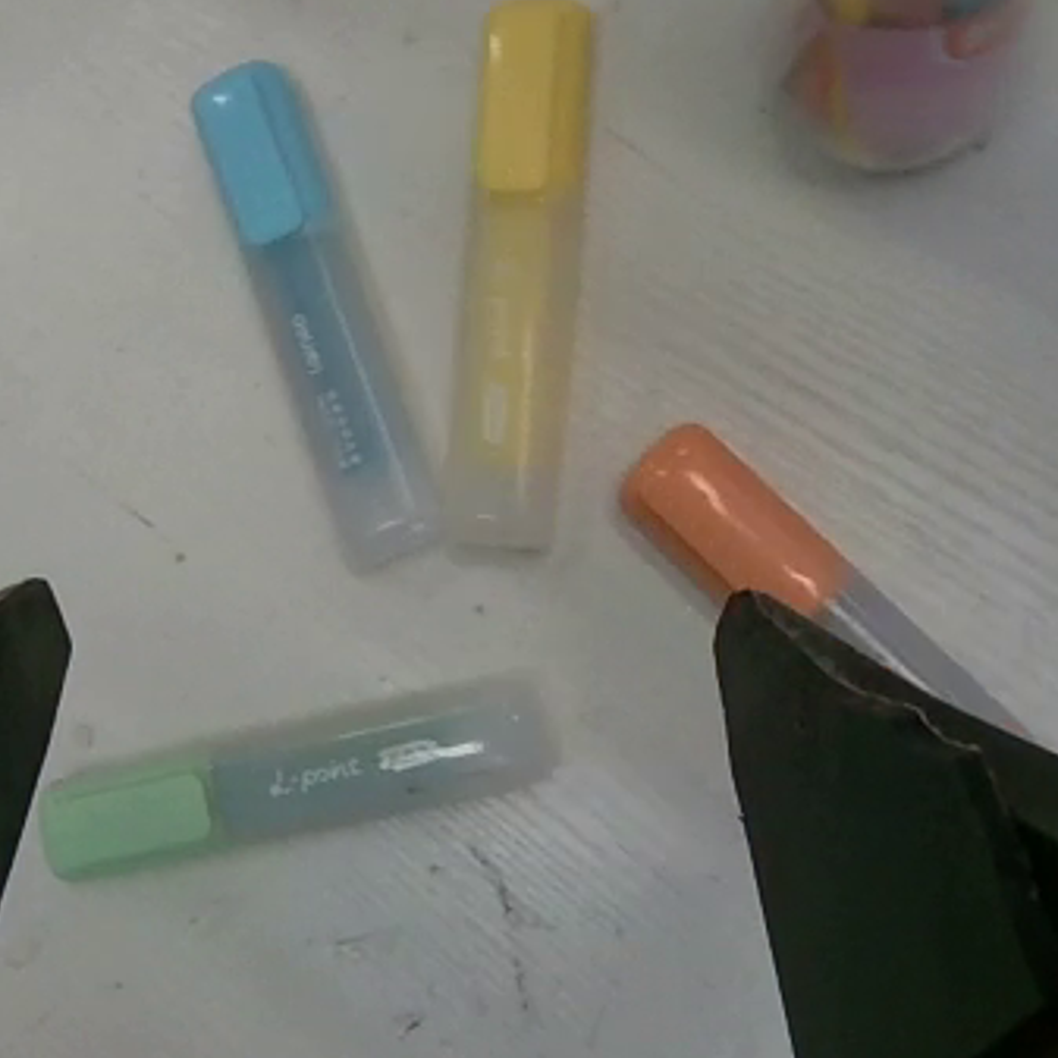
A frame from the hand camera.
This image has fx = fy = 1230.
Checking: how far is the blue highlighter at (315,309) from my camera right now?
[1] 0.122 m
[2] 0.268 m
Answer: [2] 0.268 m
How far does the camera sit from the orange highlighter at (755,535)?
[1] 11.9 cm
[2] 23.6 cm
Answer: [2] 23.6 cm
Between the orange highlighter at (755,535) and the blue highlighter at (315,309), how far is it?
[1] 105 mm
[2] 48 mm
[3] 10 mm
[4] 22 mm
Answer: [1] 105 mm
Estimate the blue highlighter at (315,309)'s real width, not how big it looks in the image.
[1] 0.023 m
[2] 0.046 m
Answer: [1] 0.023 m
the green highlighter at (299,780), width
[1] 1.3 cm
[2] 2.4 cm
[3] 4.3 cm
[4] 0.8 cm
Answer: [2] 2.4 cm
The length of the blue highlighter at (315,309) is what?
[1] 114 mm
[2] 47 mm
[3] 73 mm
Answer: [1] 114 mm
